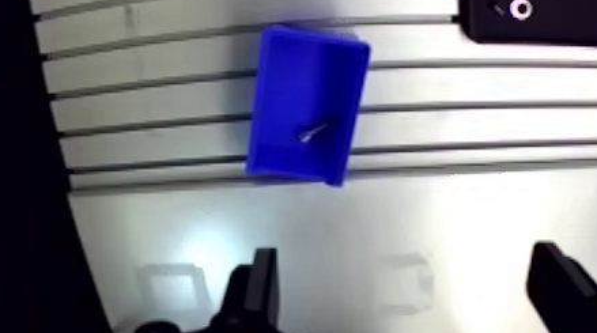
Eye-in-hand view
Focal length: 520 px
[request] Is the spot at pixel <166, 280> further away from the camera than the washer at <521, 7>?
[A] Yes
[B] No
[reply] [A] Yes
